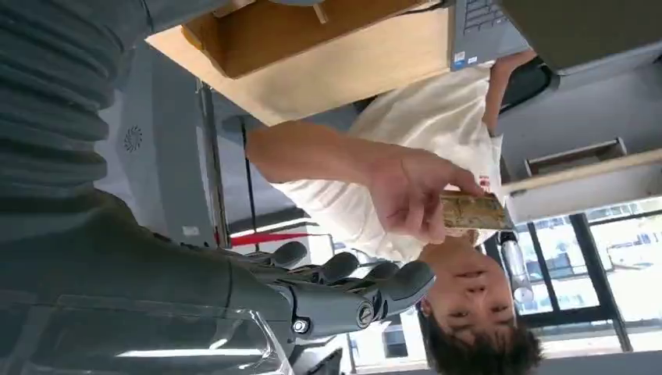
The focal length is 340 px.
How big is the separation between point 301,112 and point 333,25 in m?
0.401

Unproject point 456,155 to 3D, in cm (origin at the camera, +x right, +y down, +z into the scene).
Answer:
(27.2, -7.6, 73.6)

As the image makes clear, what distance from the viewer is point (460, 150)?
739 mm

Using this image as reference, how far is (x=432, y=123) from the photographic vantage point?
72.2cm

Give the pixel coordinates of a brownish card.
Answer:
[473,208]

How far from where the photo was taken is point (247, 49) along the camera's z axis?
298 mm

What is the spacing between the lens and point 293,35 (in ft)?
0.931

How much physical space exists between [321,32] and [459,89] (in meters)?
0.544

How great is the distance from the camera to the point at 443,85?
2.384 ft

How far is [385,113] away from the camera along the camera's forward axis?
73.3 centimetres

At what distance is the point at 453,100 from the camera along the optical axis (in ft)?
2.394

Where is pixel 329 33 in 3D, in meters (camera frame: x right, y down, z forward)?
(-0.002, -0.128, 0.274)

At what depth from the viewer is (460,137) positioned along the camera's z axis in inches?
29.19
